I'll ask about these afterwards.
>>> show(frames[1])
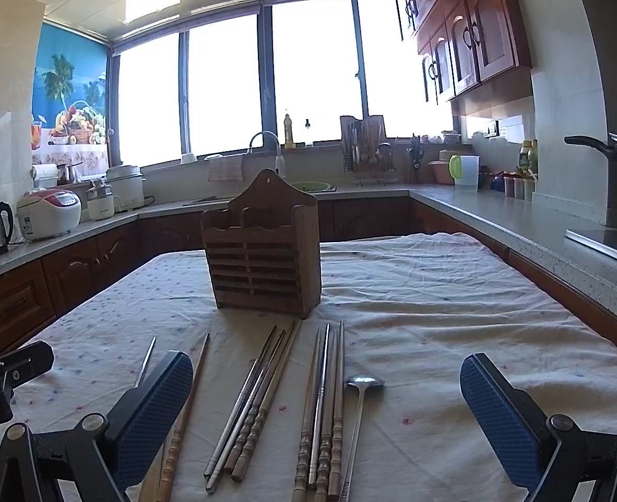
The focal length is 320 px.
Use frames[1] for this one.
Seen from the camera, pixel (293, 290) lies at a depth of 39.0 centimeters.
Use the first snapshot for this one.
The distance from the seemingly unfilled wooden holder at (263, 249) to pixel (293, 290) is 6.3 centimeters.
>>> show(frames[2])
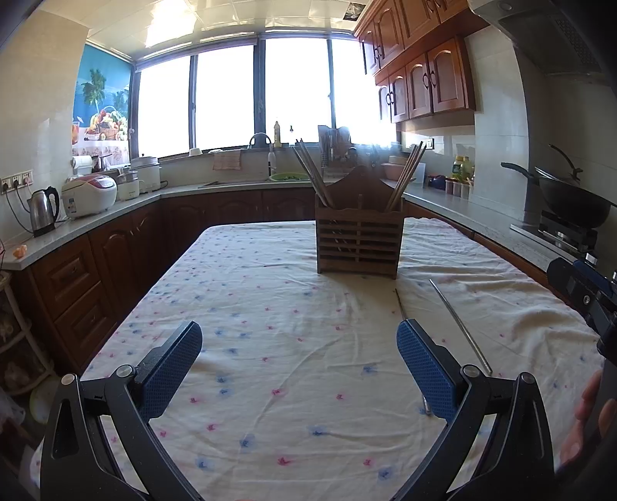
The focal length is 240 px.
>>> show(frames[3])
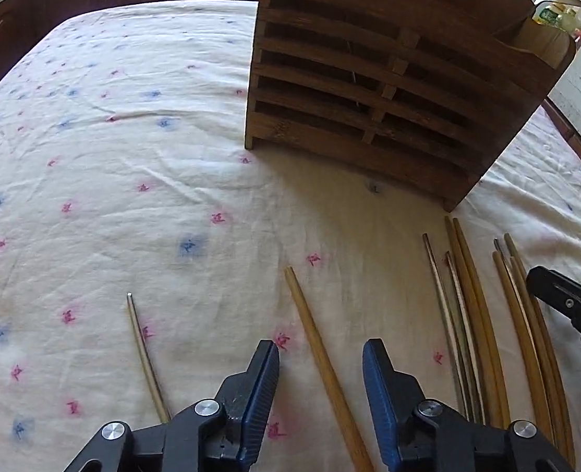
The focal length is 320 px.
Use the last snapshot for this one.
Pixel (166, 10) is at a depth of 32.1 centimeters.
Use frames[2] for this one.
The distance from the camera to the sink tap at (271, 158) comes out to 172.2 centimeters.
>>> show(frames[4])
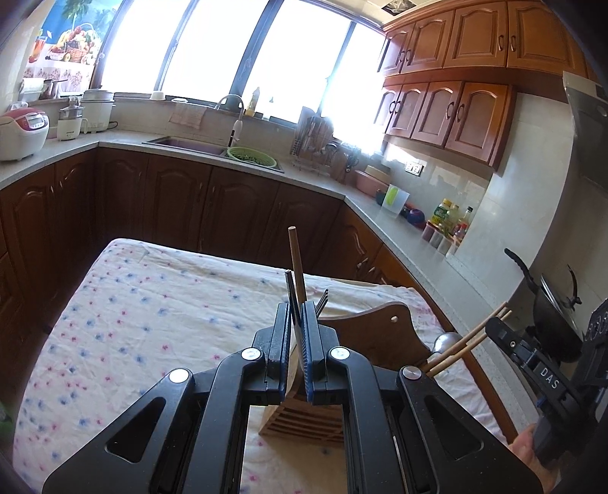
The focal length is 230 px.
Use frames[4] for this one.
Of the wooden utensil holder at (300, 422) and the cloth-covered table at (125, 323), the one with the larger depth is the cloth-covered table.
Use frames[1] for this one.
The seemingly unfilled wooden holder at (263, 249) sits 39.1 centimeters from the camera.
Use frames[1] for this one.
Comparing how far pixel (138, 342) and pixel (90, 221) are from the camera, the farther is pixel (90, 221).
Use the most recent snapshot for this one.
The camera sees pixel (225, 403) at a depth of 5.3 centimeters.
